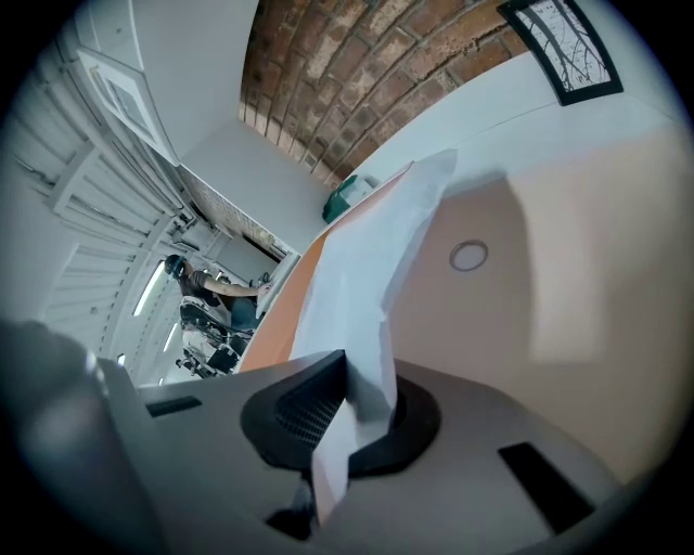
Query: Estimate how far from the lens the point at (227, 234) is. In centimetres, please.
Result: Somewhere near 255.8 centimeters.
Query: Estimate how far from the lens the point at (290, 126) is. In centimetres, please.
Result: Somewhere near 40.8 centimeters.
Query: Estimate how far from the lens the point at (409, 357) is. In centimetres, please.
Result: Somewhere near 10.0 centimeters.
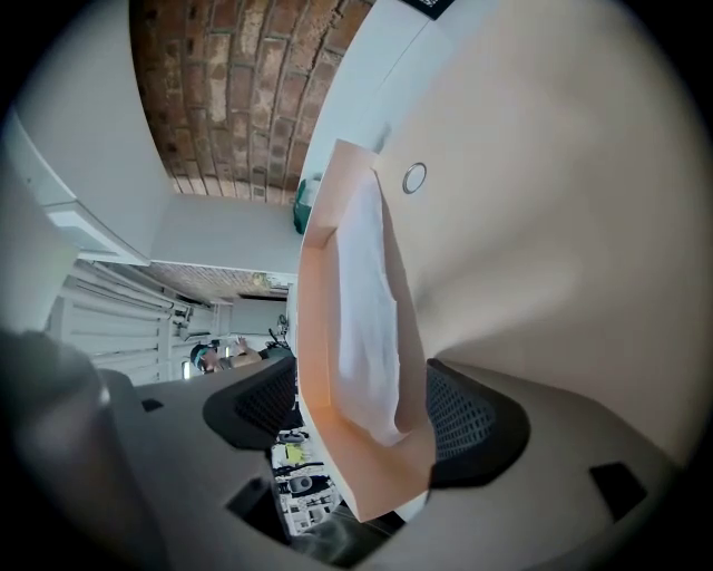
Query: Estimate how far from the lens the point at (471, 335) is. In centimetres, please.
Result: Somewhere near 8.0 centimeters.
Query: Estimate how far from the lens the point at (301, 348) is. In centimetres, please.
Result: Somewhere near 23.2 centimeters.
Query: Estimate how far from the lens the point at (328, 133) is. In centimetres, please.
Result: Somewhere near 29.0 centimeters.
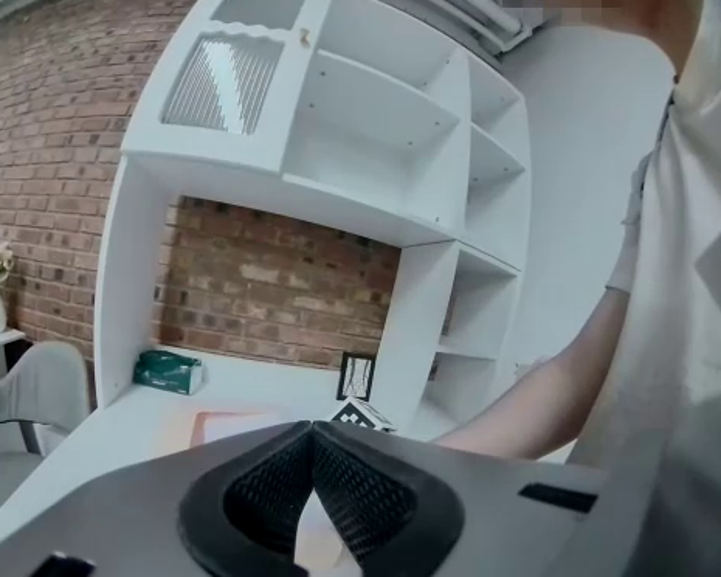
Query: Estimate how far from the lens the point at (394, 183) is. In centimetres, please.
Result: Somewhere near 73.6 centimeters.
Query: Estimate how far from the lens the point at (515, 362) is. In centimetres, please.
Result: Somewhere near 62.4 centimeters.
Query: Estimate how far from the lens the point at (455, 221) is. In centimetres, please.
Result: Somewhere near 54.5 centimeters.
